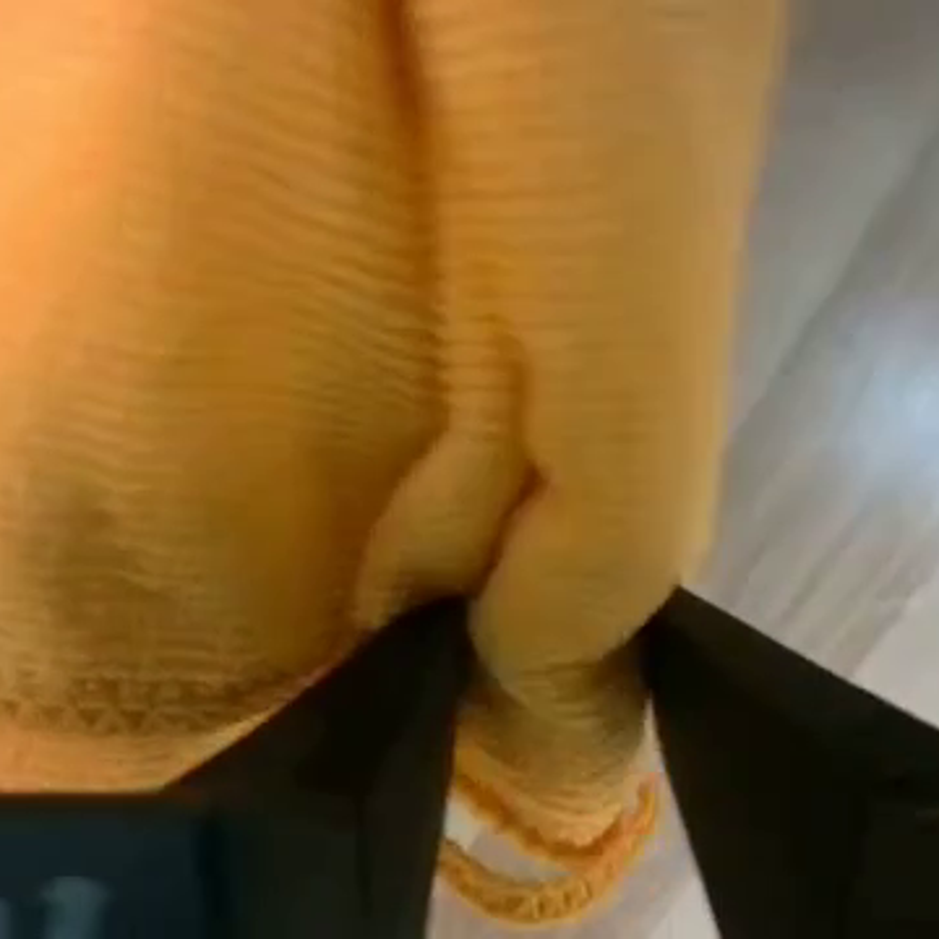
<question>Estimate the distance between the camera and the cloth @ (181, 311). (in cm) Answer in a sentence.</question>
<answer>It's roughly 8.2cm from the lens.</answer>
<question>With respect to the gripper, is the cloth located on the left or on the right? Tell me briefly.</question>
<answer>Left, that's it.</answer>
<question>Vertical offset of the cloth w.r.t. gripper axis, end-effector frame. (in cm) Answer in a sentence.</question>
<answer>I'd say 4.3cm up.</answer>
